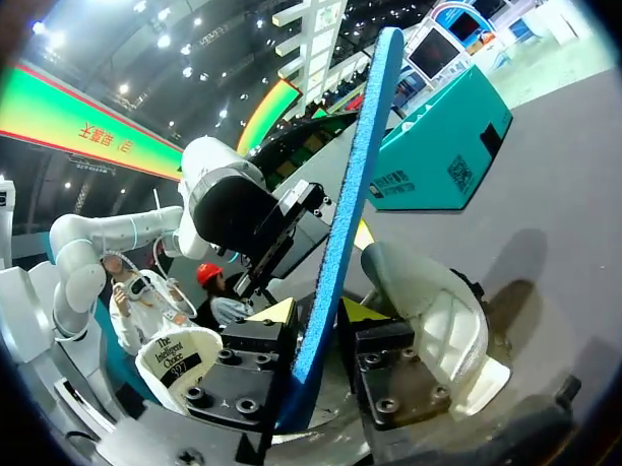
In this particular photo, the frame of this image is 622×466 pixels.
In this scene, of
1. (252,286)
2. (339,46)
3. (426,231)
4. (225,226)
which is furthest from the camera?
(339,46)

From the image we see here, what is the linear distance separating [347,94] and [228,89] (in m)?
4.070

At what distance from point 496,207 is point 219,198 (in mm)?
305

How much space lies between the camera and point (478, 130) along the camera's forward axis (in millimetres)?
242

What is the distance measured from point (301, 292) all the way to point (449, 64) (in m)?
7.045

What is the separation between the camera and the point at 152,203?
18.250 feet

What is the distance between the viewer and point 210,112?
5.389 metres

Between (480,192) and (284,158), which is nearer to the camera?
(480,192)

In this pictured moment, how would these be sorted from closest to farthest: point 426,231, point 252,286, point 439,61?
point 252,286 → point 426,231 → point 439,61

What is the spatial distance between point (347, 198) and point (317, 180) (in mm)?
2517

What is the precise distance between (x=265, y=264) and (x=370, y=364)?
0.543ft

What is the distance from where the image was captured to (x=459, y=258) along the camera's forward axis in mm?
199

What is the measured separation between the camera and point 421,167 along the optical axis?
272mm

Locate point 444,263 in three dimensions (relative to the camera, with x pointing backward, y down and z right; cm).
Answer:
(-21.8, 3.8, 15.7)

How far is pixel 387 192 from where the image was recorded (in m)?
0.442

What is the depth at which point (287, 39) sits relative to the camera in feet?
15.677

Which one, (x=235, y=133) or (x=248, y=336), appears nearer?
(x=248, y=336)

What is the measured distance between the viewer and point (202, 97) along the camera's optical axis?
15.675ft

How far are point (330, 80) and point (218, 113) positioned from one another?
410.2cm

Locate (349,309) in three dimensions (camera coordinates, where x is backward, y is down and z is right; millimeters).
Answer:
(-97, 36, 18)

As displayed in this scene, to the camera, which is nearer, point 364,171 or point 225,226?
point 364,171

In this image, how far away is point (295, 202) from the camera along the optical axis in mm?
195

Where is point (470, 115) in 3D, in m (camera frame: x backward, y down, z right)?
(-0.238, -0.188, 0.257)
